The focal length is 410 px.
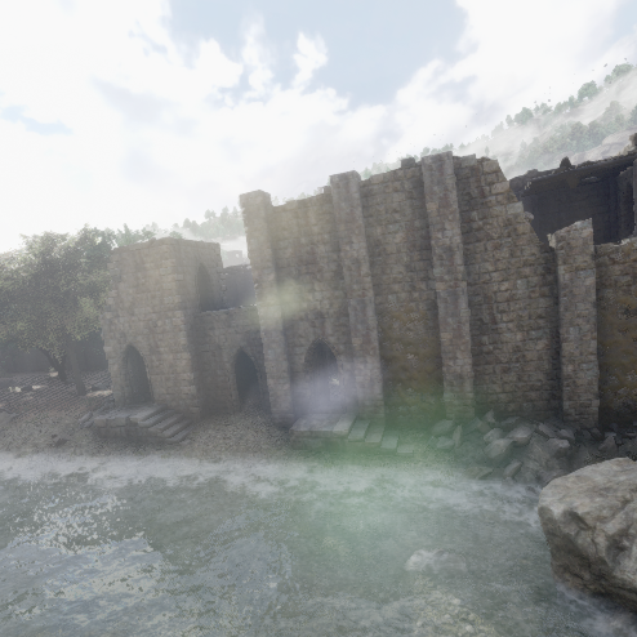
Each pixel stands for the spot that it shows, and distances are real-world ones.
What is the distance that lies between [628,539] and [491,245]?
12.4m

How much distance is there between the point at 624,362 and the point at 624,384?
0.96 m

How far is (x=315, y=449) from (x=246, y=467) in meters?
3.45

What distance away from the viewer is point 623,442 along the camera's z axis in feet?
58.0

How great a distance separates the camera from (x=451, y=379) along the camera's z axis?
65.2 feet

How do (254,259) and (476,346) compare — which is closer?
(476,346)

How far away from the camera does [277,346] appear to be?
2225 centimetres

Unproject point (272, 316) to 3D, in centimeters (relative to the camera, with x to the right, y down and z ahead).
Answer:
(-250, -6, 2214)

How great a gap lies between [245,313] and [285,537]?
1278 cm

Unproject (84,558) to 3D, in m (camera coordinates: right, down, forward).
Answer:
(-8.57, 8.80, 14.25)

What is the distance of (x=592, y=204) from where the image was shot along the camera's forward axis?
85.5 feet

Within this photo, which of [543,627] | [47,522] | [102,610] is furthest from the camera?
[47,522]

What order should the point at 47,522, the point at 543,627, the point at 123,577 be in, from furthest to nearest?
the point at 47,522 → the point at 123,577 → the point at 543,627

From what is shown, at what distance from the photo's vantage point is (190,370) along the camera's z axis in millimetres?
24009

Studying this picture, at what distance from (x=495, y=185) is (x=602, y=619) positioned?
1588 centimetres

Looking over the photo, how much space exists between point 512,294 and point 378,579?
13.3 meters

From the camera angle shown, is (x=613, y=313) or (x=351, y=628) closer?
(x=351, y=628)

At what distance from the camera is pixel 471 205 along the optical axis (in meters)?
19.2

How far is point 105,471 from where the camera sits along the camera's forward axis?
20242mm

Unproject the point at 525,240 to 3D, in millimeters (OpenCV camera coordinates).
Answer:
(9050, -3378, 18770)

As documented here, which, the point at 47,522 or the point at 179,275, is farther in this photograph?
the point at 179,275

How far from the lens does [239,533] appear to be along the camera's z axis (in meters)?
15.1

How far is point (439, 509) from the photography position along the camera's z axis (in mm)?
15606
